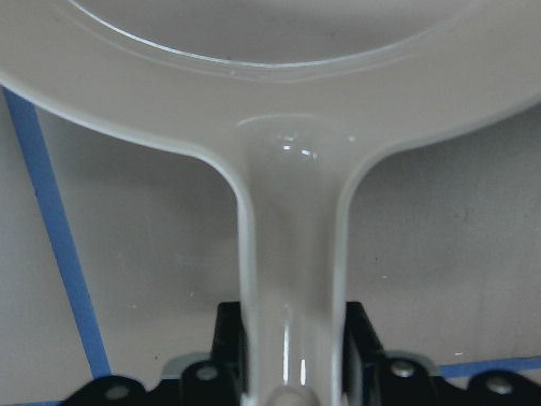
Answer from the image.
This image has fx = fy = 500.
What is the depth value of pixel 35,399, in mm? Just the number. Answer: 251
is pixel 54,126 behind pixel 496,380 depth-wise
(yes/no) Answer: yes
So how far away from us is pixel 30,358 in this picture, in mm? Just the number. Answer: 239
